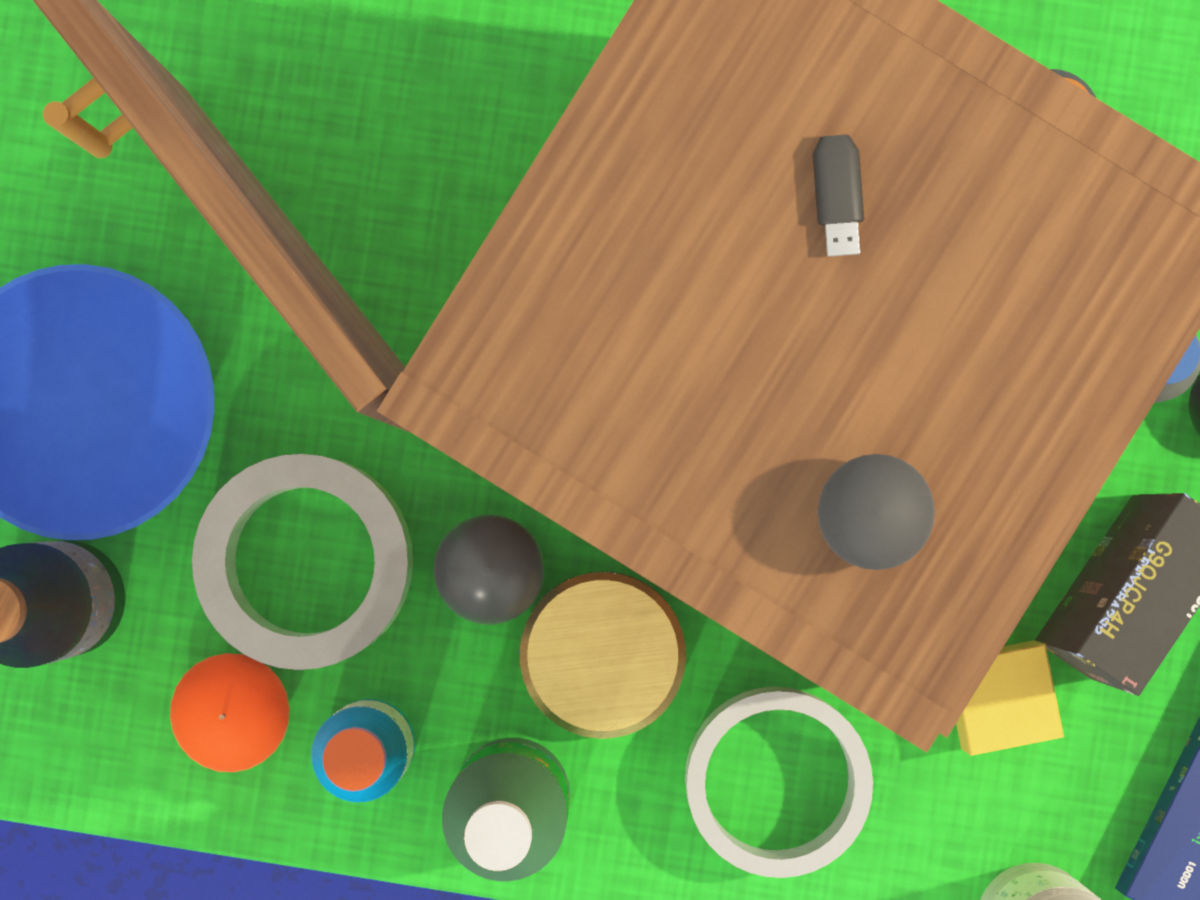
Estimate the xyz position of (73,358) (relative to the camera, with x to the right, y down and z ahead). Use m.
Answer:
(-0.274, -0.048, 1.778)

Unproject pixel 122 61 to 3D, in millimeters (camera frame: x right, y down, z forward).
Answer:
(-179, -146, 1283)

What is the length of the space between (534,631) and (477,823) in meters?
0.213

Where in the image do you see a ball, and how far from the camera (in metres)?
(876, 511), 1.236 metres

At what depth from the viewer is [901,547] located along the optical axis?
1242 millimetres

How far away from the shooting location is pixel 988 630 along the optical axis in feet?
4.192

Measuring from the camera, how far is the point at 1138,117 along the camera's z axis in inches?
70.17

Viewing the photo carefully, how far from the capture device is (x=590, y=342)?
4.200ft

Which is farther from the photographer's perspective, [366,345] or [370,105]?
[370,105]

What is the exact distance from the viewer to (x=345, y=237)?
70.18 inches

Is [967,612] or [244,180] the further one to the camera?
[244,180]

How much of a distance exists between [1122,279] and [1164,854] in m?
0.539

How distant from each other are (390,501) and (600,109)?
50.1 centimetres

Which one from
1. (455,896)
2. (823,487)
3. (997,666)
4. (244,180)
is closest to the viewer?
(823,487)

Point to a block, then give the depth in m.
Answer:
(1012,703), 1.729 m

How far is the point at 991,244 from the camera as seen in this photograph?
1280mm

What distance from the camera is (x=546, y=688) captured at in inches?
68.63

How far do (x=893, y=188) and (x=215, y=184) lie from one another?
25.4 centimetres

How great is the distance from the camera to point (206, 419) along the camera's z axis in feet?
5.712
